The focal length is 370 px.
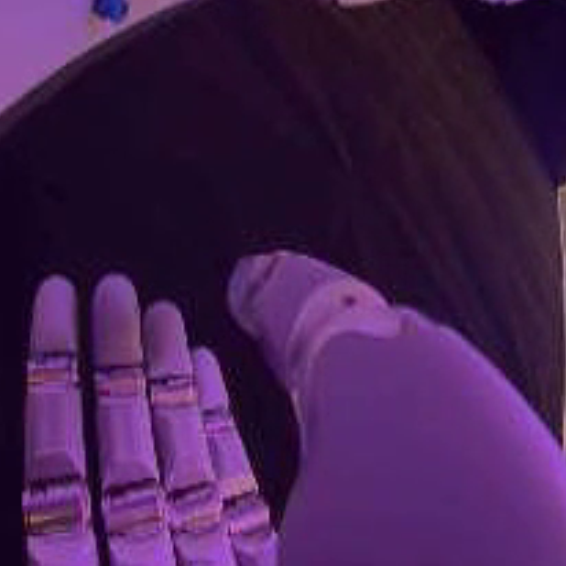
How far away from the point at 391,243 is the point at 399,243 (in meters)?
0.039

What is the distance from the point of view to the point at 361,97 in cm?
104.5

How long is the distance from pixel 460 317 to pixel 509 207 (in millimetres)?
831

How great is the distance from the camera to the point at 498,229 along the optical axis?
1.452 metres

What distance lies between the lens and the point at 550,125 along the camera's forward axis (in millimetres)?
2193

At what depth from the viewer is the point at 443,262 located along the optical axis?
3.607 feet

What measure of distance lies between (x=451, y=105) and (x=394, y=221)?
0.768 meters

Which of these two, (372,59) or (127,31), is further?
(372,59)

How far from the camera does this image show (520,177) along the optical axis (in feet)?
6.021

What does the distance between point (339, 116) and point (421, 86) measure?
568mm

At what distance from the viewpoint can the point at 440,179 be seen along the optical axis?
121.6cm

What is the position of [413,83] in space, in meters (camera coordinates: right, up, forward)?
(0.449, 0.603, 1.271)

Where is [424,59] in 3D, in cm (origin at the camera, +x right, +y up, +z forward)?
(54.2, 76.2, 139.9)

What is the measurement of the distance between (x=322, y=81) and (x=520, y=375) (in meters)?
1.168

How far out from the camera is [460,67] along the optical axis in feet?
5.386

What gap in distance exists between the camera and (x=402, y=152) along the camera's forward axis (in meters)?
1.100

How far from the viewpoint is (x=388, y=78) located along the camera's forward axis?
1175mm

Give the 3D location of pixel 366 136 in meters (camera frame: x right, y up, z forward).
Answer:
(0.223, 0.334, 1.012)

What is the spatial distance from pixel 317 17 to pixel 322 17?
0.096 feet
